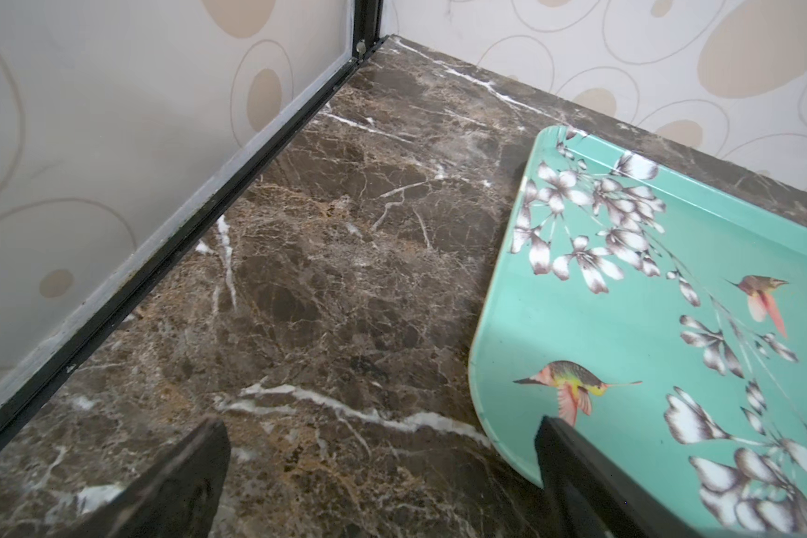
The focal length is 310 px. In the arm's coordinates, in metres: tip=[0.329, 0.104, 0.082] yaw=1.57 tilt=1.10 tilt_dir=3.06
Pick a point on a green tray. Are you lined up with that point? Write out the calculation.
Green tray: at (655, 283)
Spot straight below the gripper: (358, 464)
Gap right in the image ≈ 0.224 m
Gap up in the image ≈ 0.110 m
Image right, in the arm's axes = (cos(yaw), sin(yaw)) = (cos(1.57), sin(1.57)) = (0.001, 1.000)
Image up, in the arm's axes = (-sin(yaw), cos(yaw)) = (-1.000, 0.001)
Move = gap right × image right + gap up × image up = 0.224 × (0.001, 1.000) + 0.110 × (-1.000, 0.001) = (-0.110, 0.224) m
Goal = tip + move = (0.329, 0.104) + (-0.110, 0.224) = (0.219, 0.328) m
Length of the move = √((-0.110)² + 0.224²) = 0.250 m
Lined up (within 0.02 m)? 0.250 ≥ 0.02, so no
